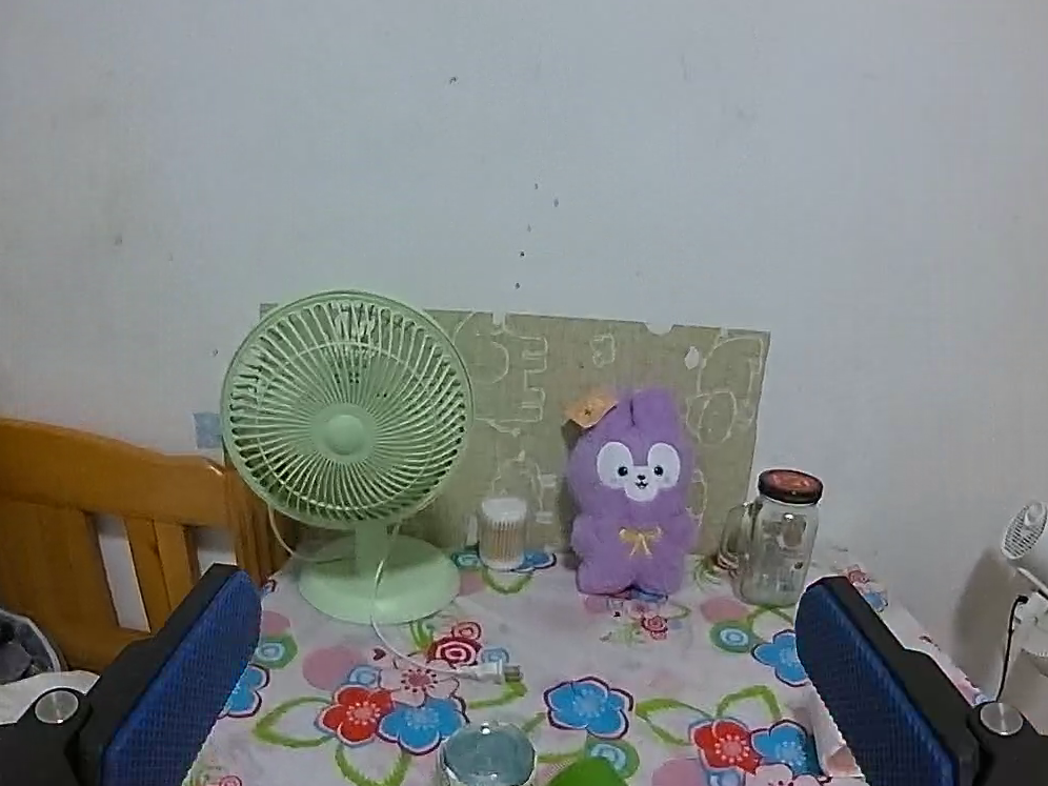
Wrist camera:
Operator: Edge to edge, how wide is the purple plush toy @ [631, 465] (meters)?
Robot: 0.127 m
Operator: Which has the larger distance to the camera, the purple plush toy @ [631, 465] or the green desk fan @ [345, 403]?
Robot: the purple plush toy
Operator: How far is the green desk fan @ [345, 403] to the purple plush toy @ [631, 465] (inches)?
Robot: 12.8 in
